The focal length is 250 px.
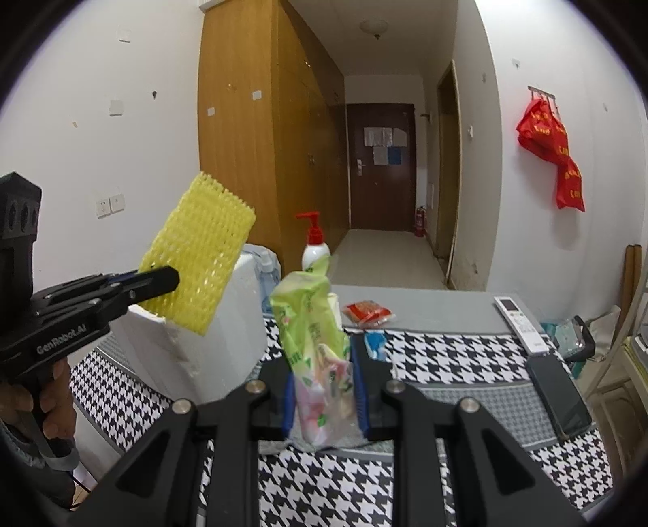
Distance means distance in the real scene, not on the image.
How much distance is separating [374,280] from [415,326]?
1.888 m

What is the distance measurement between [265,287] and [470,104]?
180.0 centimetres

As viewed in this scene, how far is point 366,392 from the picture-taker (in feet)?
0.253

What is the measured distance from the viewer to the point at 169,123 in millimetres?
1090

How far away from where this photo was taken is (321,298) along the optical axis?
0.339 ft

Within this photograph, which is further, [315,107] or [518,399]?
[315,107]

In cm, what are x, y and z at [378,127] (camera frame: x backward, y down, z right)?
(-319.9, -223.3, 81.5)

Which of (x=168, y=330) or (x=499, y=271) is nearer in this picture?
(x=168, y=330)

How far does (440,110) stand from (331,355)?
113.96 inches

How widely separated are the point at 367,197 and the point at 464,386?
12.213 feet

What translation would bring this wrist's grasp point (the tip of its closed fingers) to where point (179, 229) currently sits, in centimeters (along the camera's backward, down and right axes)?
(-2.9, -7.0, -10.8)

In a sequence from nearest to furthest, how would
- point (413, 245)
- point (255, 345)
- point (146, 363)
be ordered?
point (146, 363) → point (255, 345) → point (413, 245)

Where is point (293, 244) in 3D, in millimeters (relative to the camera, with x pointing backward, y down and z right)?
(-1758, -226, -224)

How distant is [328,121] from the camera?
2.345m

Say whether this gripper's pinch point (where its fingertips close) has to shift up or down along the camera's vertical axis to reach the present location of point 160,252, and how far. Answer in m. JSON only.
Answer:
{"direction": "up", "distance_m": 0.053}

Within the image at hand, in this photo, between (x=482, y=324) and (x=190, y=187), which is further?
(x=482, y=324)

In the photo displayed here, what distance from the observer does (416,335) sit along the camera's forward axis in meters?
0.401

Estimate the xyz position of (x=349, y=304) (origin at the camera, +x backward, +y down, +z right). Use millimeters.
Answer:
(-506, 59, 51)

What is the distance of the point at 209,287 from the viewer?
17.8 cm

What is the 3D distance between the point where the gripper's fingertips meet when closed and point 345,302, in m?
0.388

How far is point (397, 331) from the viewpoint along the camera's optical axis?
41.4 centimetres

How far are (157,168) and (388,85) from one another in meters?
3.457

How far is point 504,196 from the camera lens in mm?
983

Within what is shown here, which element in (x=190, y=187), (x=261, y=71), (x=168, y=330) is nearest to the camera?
(x=190, y=187)

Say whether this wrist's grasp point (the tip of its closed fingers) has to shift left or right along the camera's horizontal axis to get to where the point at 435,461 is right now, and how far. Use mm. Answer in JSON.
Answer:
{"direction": "right", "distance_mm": 27}

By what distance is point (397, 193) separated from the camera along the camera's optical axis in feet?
11.688

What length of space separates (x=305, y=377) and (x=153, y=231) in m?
1.481
